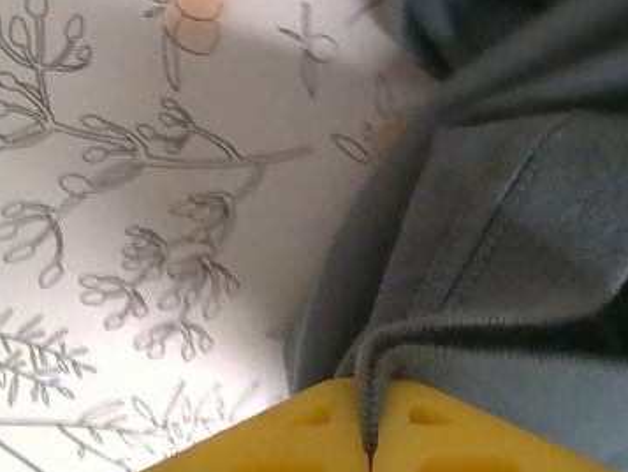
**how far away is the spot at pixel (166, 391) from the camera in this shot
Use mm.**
Its depth is about 156 millimeters.

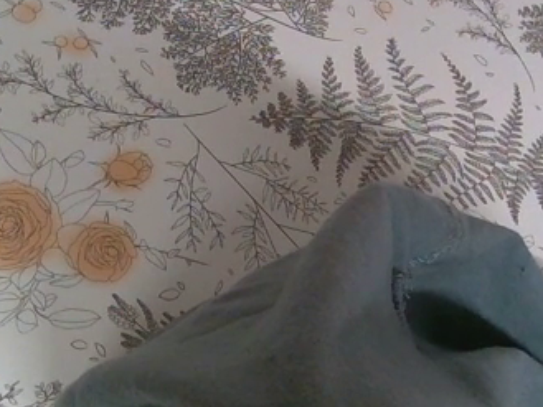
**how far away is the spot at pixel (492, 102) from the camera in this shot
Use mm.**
Its depth is about 338 millimeters.

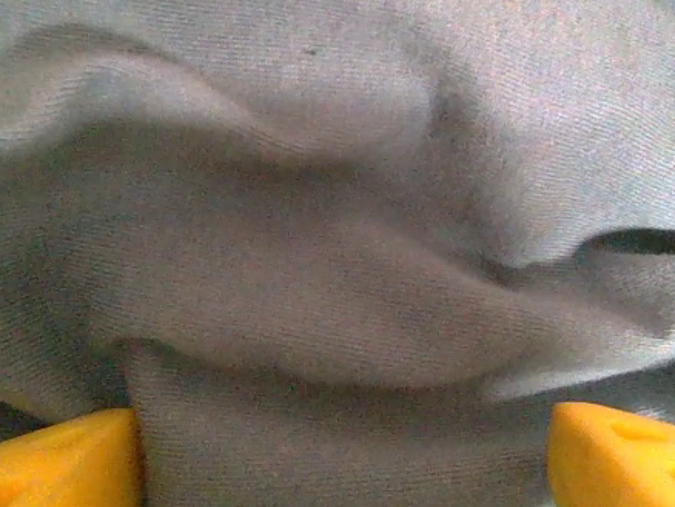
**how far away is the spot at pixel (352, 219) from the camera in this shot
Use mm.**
Its depth is about 100 millimeters.

